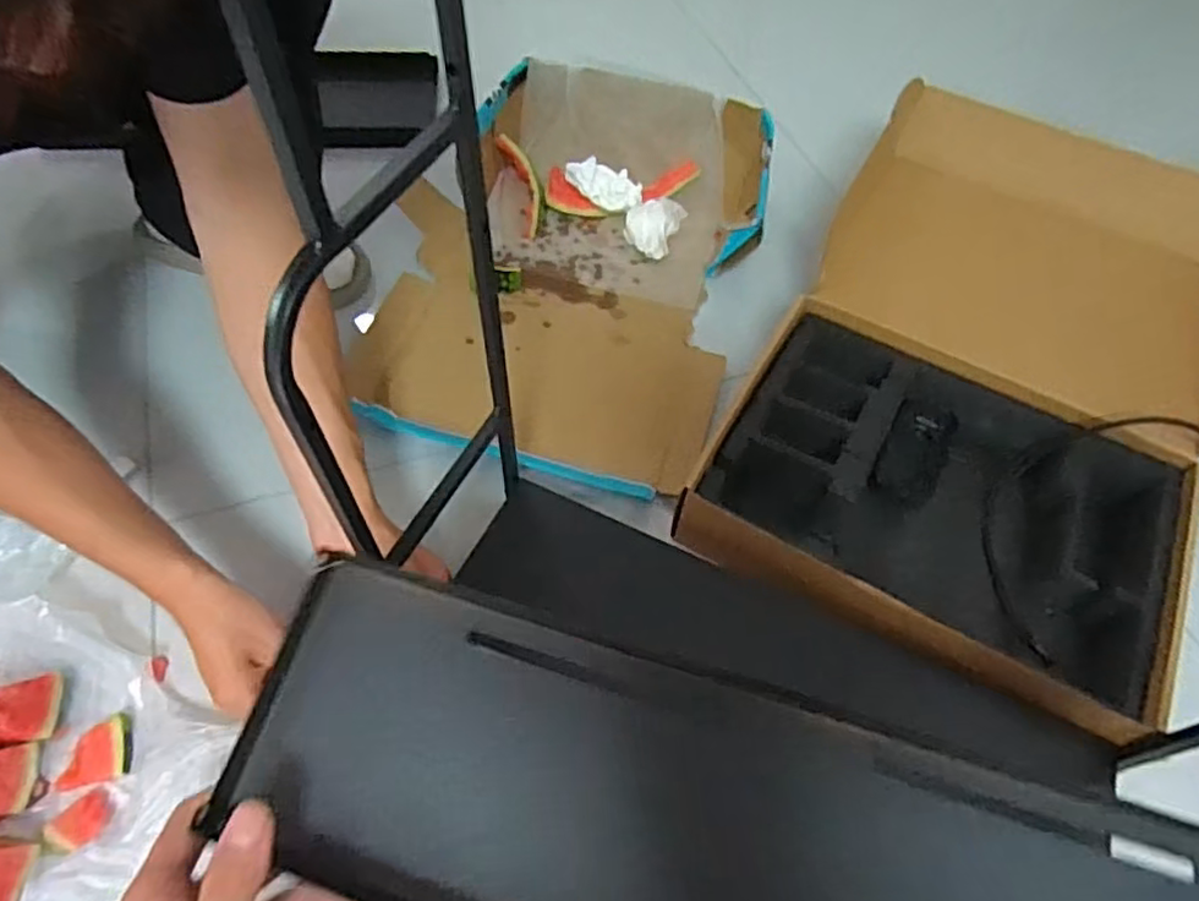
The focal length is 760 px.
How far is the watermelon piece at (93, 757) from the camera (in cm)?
53.3
